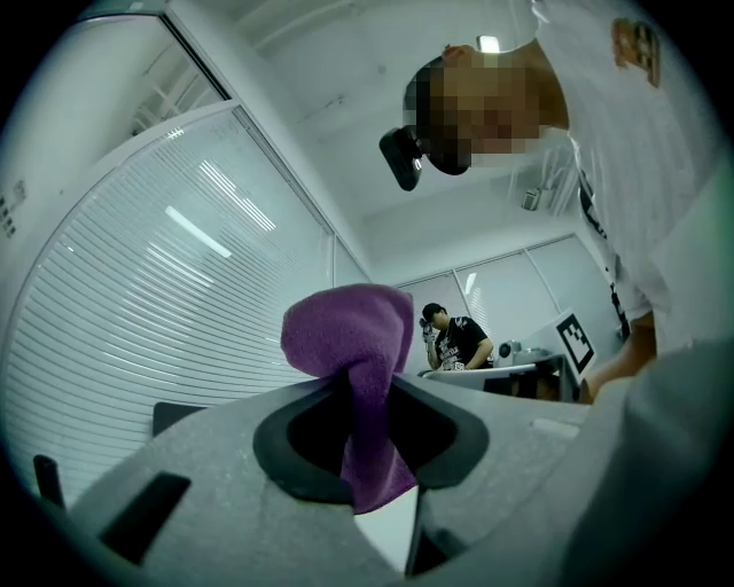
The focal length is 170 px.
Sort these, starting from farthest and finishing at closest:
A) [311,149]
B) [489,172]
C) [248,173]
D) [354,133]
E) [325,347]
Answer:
[489,172], [354,133], [311,149], [248,173], [325,347]

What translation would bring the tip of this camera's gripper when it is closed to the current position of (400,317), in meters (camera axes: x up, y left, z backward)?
(0.035, -0.016, -0.011)

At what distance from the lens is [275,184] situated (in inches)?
36.07

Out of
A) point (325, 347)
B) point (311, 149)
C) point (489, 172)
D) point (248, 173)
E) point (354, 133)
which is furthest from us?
point (489, 172)

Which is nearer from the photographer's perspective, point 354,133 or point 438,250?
point 354,133

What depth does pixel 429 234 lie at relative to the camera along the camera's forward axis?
2685 millimetres

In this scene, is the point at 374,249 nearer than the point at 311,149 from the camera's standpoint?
No

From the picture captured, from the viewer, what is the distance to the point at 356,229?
243.4 cm

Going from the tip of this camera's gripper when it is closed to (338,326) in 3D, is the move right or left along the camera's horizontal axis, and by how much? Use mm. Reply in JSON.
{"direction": "left", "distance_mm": 25}

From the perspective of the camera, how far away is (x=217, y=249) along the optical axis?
19.36 inches

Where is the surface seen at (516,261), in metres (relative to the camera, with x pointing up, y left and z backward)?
(0.428, -2.206, -2.068)

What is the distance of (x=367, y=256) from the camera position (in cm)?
264.1

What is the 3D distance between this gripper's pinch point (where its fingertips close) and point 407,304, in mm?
52

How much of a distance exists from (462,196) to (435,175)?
0.67 meters

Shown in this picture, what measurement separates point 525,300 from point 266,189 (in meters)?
3.01

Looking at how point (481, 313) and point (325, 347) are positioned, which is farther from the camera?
point (481, 313)

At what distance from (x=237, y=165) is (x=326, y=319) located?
102.4cm

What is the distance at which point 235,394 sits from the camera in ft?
1.35

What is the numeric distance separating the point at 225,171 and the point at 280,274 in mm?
558

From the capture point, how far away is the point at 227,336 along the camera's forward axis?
0.46 metres

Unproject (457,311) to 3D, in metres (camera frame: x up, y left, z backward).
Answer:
(-0.275, -1.214, -2.171)

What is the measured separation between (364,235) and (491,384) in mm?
2961

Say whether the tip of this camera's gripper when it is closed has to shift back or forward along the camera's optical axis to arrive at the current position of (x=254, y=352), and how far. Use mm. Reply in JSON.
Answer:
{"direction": "forward", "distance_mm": 428}

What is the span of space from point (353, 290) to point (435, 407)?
82 millimetres

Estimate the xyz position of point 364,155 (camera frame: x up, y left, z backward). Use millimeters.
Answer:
(1928, 41, -2086)

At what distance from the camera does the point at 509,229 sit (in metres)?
2.22

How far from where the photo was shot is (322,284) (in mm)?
1186
